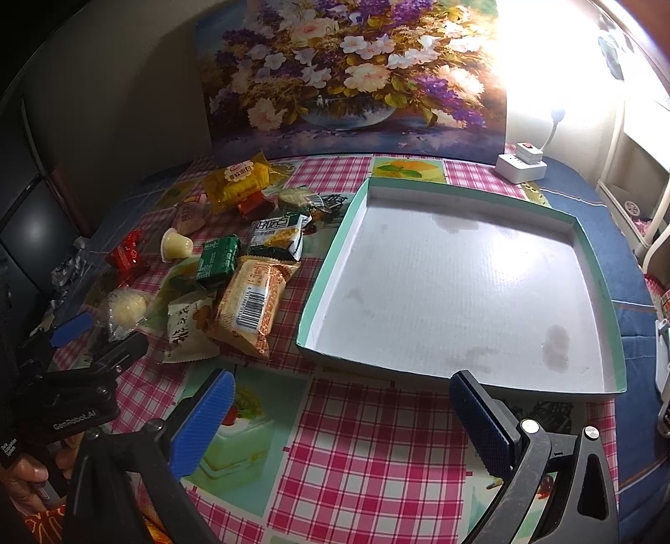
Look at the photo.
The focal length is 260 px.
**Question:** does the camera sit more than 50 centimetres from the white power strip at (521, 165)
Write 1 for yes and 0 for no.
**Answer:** 0

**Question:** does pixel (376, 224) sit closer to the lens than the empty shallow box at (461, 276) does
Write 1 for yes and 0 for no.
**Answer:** 0

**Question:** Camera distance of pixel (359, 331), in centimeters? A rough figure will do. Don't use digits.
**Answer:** Twenty-one centimetres

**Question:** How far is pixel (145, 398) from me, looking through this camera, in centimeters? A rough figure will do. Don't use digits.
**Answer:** Nineteen centimetres

